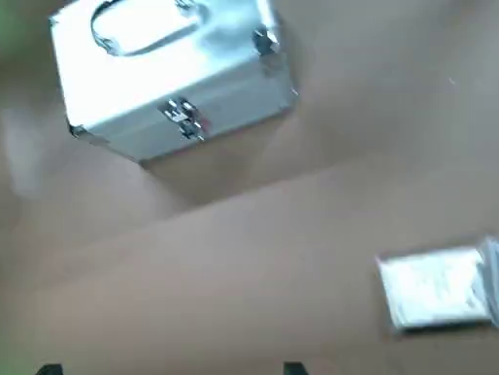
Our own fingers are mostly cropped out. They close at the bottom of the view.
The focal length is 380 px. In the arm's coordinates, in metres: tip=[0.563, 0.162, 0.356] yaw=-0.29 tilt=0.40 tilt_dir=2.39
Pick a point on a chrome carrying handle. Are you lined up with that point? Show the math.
Chrome carrying handle: pixel (111, 48)
Where the gripper would land: (288, 291)
Gap right in the image ≈ -0.160 m
Gap up in the image ≈ 0.271 m
Image right, in the arm's axes = (cos(yaw), sin(yaw)) = (cos(-0.29), sin(-0.29)) = (0.958, -0.286)
Image up, in the arm's axes = (-sin(yaw), cos(yaw)) = (0.286, 0.958)
Move = gap right · image right + gap up · image up = -0.160 · (0.958, -0.286) + 0.271 · (0.286, 0.958) = (-0.076, 0.305) m
New position = tip + move = (0.563, 0.162) + (-0.076, 0.305) = (0.487, 0.467) m
Distance to move = √((-0.076)² + 0.305²) = 0.314 m
Lined up (within 0.02 m)? 0.314 ≥ 0.02, so no
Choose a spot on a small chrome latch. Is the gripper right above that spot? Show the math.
Small chrome latch: pixel (178, 111)
Where the gripper would land: (288, 291)
Gap right in the image ≈ -0.099 m
Gap up in the image ≈ 0.207 m
Image right, in the arm's axes = (cos(yaw), sin(yaw)) = (cos(-0.29), sin(-0.29)) = (0.958, -0.286)
Image up, in the arm's axes = (-sin(yaw), cos(yaw)) = (0.286, 0.958)
Move = gap right · image right + gap up · image up = -0.099 · (0.958, -0.286) + 0.207 · (0.286, 0.958) = (-0.036, 0.227) m
New position = tip + move = (0.563, 0.162) + (-0.036, 0.227) = (0.527, 0.389) m
Distance to move = √((-0.036)² + 0.227²) = 0.230 m
Lined up (within 0.02 m)? 0.230 ≥ 0.02, so no
